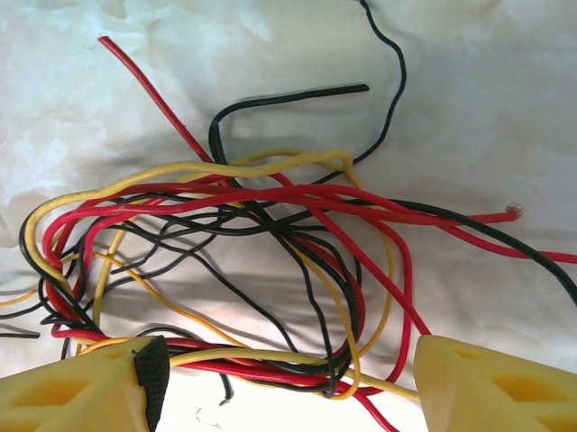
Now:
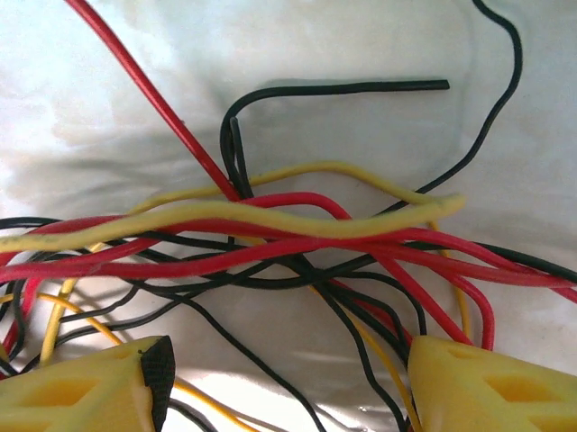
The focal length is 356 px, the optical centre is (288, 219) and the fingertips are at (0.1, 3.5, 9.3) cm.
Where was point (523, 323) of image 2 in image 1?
[437, 261]
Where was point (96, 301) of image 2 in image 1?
[132, 261]
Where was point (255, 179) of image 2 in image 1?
[233, 162]
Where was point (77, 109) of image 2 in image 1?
[119, 127]
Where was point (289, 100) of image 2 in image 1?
[258, 108]
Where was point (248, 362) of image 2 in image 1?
[235, 296]
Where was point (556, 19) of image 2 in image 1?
[440, 37]
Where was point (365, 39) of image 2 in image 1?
[308, 62]
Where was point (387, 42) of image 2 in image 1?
[323, 63]
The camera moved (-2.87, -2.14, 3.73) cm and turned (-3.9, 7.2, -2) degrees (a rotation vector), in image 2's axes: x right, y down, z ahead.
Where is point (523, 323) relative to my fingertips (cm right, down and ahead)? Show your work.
Match in image 1: (437, 261)
Lens distortion: small
Corrected for the turn = (437, 261) rotated by (3.9, -7.2, 2) degrees = (385, 239)
Parallax in x = 385 − 523 = -138 px
Pixels from centre = 385 − 288 = 97 px
Depth = (focal length × move right − pixels from centre × move ahead) / parallax = (356 × (-2.87) − 97 × 3.73) / (-138) = (-1021.72 − 361.81) / (-138) = -1383.53 / (-138) = 10.0 cm
Right of the camera = (x − centre x) × depth / focal length = (523 − 288) × 10.0 / 356 = 6.6 cm
Down from the camera = (y − centre y) × depth / focal length = (323 − 219) × 10.0 / 356 = 2.9 cm
From the fingertips = (right, down, depth) − fingertips = (6.6, 2.9, 10.0) − (0.1, 3.5, 9.3) = (6.5, -0.6, 0.7) cm
Is that point where the fingertips would close? no
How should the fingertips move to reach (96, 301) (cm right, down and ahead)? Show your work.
Match in image 1: (132, 261)
Lens distortion: small
Corrected for the turn = (132, 261) rotated by (3.9, -7.2, 2) degrees = (75, 232)
Parallax in y = 232 − 301 = -69 px
Pixels from centre = 232 − 219 = 13 px
Depth = (focal length × move down − pixels from centre × move ahead) / parallax = (356 × (-2.14) − 13 × 3.73) / (-69) = (-761.84 − 48.49) / (-69) = -810.33 / (-69) = 11.7 cm
Right of the camera = (x − centre x) × depth / focal length = (96 − 288) × 11.7 / 356 = -6.3 cm
Down from the camera = (y − centre y) × depth / focal length = (301 − 219) × 11.7 / 356 = 2.7 cm
From the fingertips = (right, down, depth) − fingertips = (-6.3, 2.7, 11.7) − (0.1, 3.5, 9.3) = (-6.4, -0.8, 2.4) cm
Is that point where the fingertips would close? no
